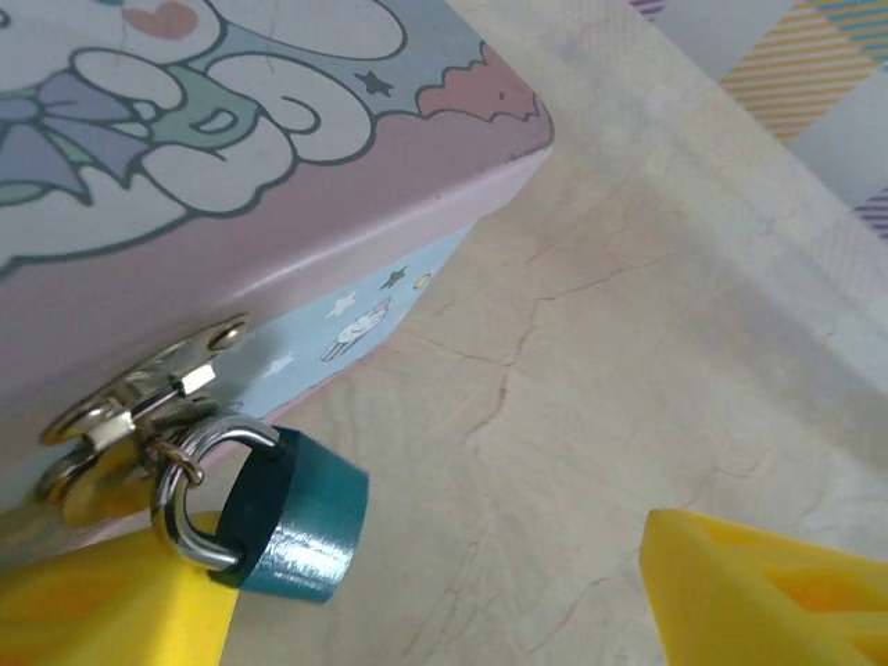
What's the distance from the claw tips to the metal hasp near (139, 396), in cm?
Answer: About 5.5 centimeters straight-line.
